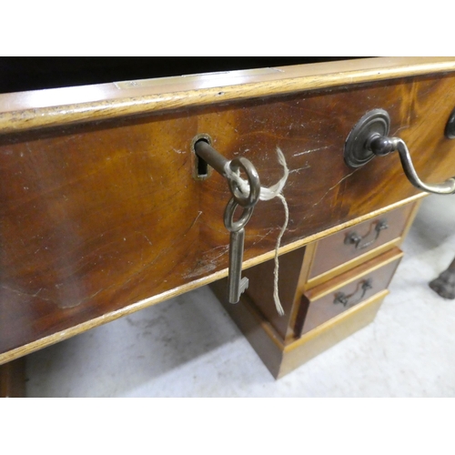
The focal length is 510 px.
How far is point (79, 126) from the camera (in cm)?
22.9
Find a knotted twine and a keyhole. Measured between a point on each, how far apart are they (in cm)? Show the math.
Knotted twine: pixel (267, 196), depth ≈ 24.9 cm
Keyhole: pixel (198, 161), depth ≈ 26.6 cm
Difference in the image plane ≈ 4.0 cm
Depth difference = 26.6 - 24.9 = 1.7 cm
Distance = √(difference in the image plane² + depth difference²) = √(4.0² + 1.7²) = 4.3 cm
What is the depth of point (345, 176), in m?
0.33
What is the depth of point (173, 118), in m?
0.25
